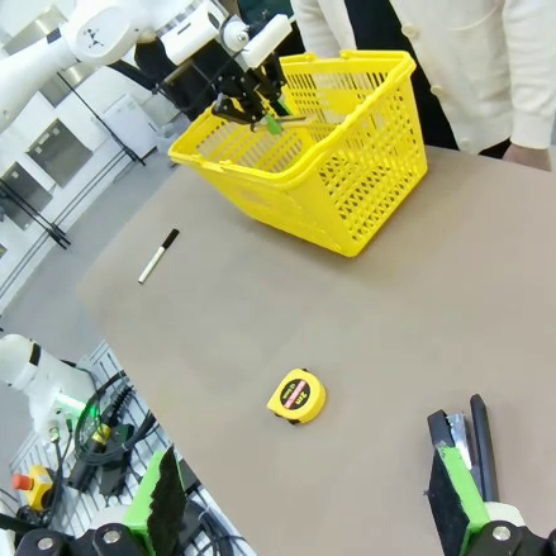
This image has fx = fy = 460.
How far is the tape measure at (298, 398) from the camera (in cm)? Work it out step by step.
Real span ≈ 5.8 cm
Opposite edges: (285, 417), (315, 376)
Span in pixels = √((315 - 285)² + (417 - 376)²) = 51 px
Distance = focal length × real span / span in pixels = 460 × 5.8 / 51 = 52.3 cm
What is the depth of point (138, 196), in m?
3.665
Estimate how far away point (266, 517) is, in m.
0.474
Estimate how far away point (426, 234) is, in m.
0.584
